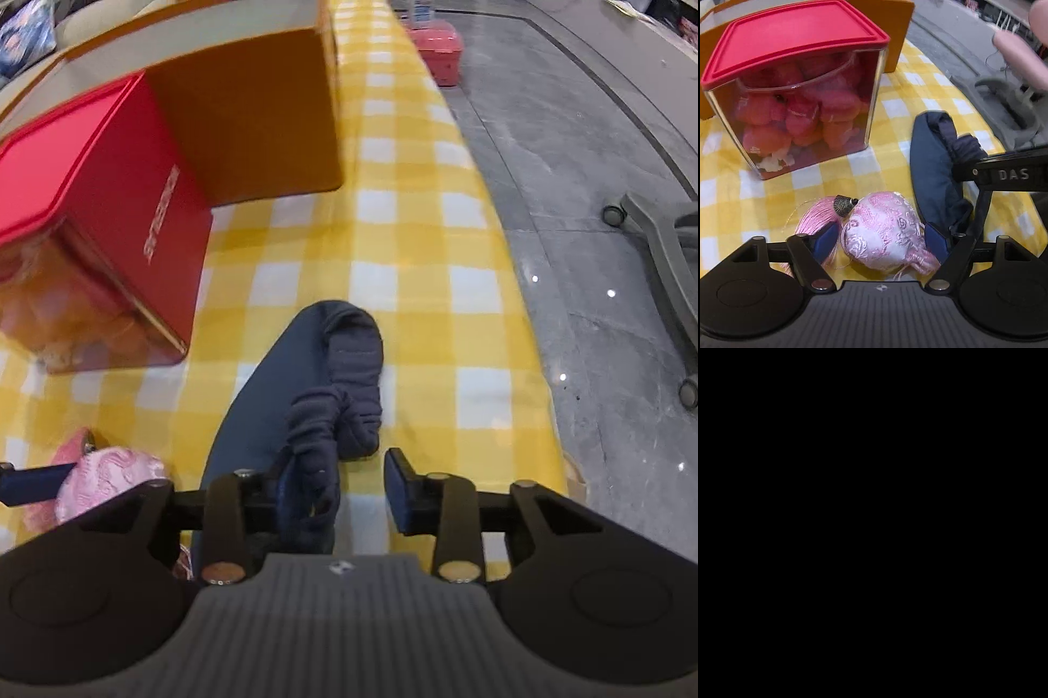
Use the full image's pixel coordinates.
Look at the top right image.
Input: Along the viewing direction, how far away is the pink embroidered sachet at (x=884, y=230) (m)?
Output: 0.129 m
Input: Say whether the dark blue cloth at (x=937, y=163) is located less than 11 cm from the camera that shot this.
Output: no
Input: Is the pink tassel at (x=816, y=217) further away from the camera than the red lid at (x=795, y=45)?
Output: yes
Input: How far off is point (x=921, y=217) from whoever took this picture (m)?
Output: 0.175 m
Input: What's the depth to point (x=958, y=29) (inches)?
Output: 48.5 in
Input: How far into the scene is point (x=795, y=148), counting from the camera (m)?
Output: 0.157 m
